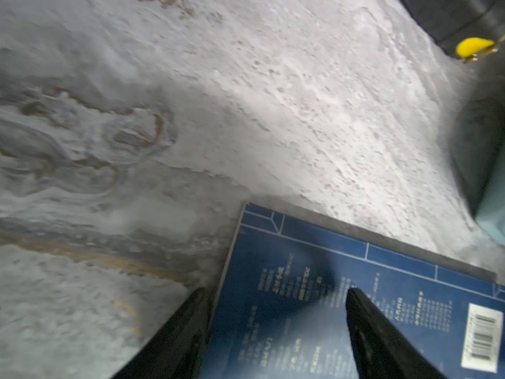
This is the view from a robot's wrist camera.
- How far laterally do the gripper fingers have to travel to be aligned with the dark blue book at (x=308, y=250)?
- Right: 1.2 cm
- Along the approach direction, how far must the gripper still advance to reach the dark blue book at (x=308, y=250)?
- 1.3 cm
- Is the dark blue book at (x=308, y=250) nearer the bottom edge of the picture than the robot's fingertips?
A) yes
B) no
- B)
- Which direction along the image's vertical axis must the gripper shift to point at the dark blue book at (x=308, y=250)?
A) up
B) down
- A)
